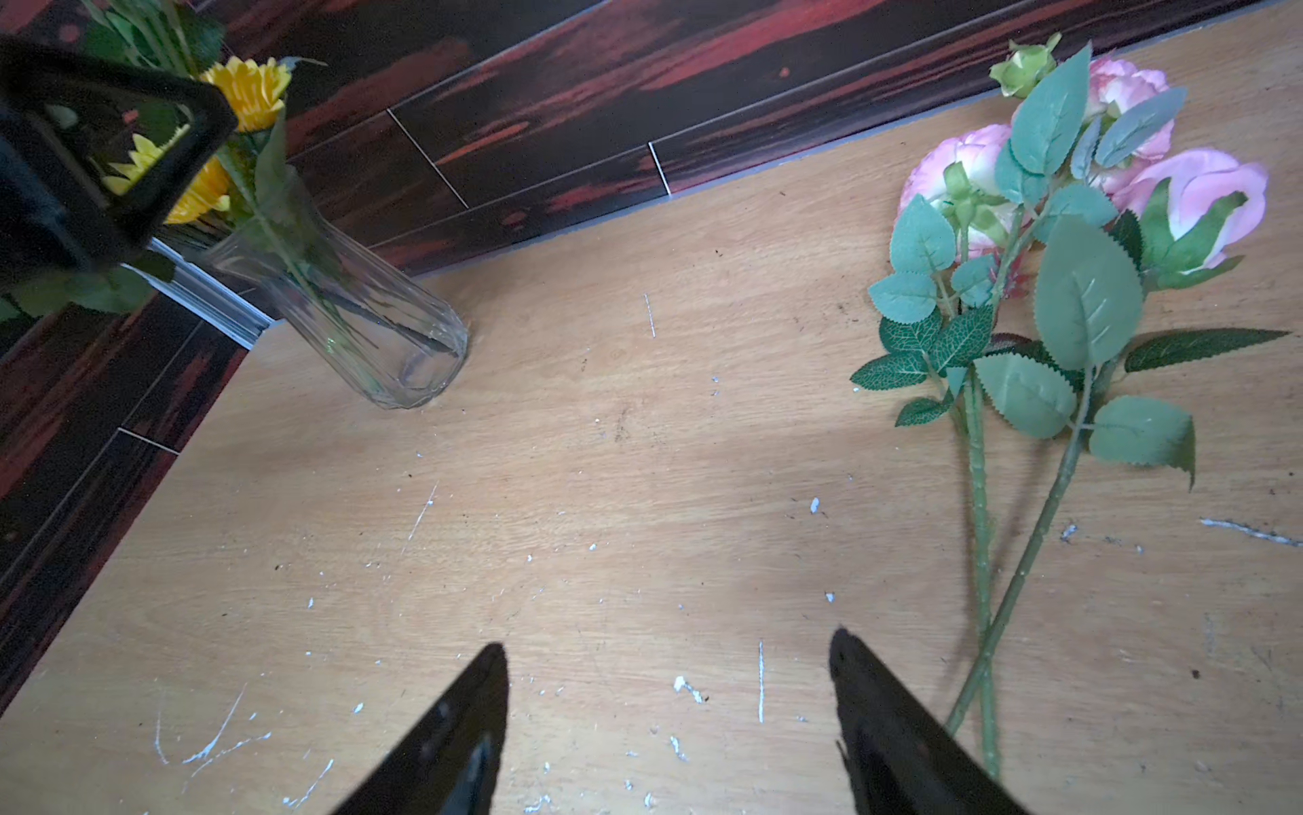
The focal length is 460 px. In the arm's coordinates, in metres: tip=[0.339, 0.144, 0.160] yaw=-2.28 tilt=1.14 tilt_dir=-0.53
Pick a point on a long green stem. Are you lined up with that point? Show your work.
Long green stem: pixel (979, 669)
Spot straight below the gripper: (780, 721)
Gap right in the image ~ 0.085 m
Gap up in the image ~ 0.015 m
Image right, in the arm's axes = (cos(yaw), sin(yaw)) = (cos(-2.28), sin(-2.28)) = (-0.651, -0.759)
Image up, in the arm's axes = (-sin(yaw), cos(yaw)) = (0.759, -0.651)
Move = gap right * image right + gap up * image up = 0.085 * (-0.651, -0.759) + 0.015 * (0.759, -0.651) = (-0.044, -0.074) m
New position = tip + move = (0.339, 0.144) + (-0.044, -0.074) = (0.295, 0.070) m
Length of the move = sqrt((-0.044)**2 + (-0.074)**2) = 0.086 m
Lined up (within 0.02 m)? 0.086 >= 0.02, so no
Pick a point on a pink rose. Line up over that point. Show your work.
Pink rose: pixel (1196, 165)
Spot straight below the gripper: (780, 721)
Gap right in the image ~ 0.230 m
Gap up in the image ~ 0.192 m
Image right, in the arm's axes = (cos(yaw), sin(yaw)) = (cos(-2.28), sin(-2.28)) = (-0.651, -0.759)
Image up, in the arm's axes = (-sin(yaw), cos(yaw)) = (0.759, -0.651)
Move = gap right * image right + gap up * image up = 0.230 * (-0.651, -0.759) + 0.192 * (0.759, -0.651) = (-0.004, -0.300) m
New position = tip + move = (0.339, 0.144) + (-0.004, -0.300) = (0.335, -0.156) m
Length of the move = sqrt((-0.004)**2 + (-0.300)**2) = 0.300 m
Already lined up (within 0.02 m)? 0.300 >= 0.02, so no
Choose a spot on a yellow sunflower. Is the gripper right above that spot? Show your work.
Yellow sunflower: pixel (251, 83)
Spot straight below the gripper: (780, 721)
Gap right in the image ~ -0.232 m
Gap up in the image ~ 0.289 m
Image right, in the arm's axes = (cos(yaw), sin(yaw)) = (cos(-2.28), sin(-2.28)) = (-0.651, -0.759)
Image up, in the arm's axes = (-sin(yaw), cos(yaw)) = (0.759, -0.651)
Move = gap right * image right + gap up * image up = -0.232 * (-0.651, -0.759) + 0.289 * (0.759, -0.651) = (0.370, -0.012) m
New position = tip + move = (0.339, 0.144) + (0.370, -0.012) = (0.709, 0.132) m
Length of the move = sqrt(0.370**2 + (-0.012)**2) = 0.370 m
Lined up (within 0.02 m)? 0.370 >= 0.02, so no
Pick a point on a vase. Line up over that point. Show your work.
Vase: pixel (382, 329)
Spot straight below the gripper: (780, 721)
Gap right in the image ~ -0.279 m
Gap up in the image ~ 0.260 m
Image right, in the arm's axes = (cos(yaw), sin(yaw)) = (cos(-2.28), sin(-2.28)) = (-0.651, -0.759)
Image up, in the arm's axes = (-sin(yaw), cos(yaw)) = (0.759, -0.651)
Move = gap right * image right + gap up * image up = -0.279 * (-0.651, -0.759) + 0.260 * (0.759, -0.651) = (0.379, 0.043) m
New position = tip + move = (0.339, 0.144) + (0.379, 0.043) = (0.718, 0.187) m
Length of the move = sqrt(0.379**2 + 0.043**2) = 0.381 m
Already lined up (within 0.02 m)? 0.381 >= 0.02, so no
